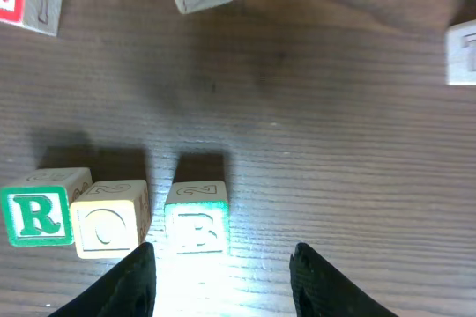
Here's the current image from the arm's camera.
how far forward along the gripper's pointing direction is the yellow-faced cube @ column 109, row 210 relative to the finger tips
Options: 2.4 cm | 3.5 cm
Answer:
3.5 cm
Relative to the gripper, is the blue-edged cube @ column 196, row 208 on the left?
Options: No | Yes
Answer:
Yes
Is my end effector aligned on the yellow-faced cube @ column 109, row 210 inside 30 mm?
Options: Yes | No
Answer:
No
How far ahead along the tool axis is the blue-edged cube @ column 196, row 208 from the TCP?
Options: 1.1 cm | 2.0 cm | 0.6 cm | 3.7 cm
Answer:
3.7 cm
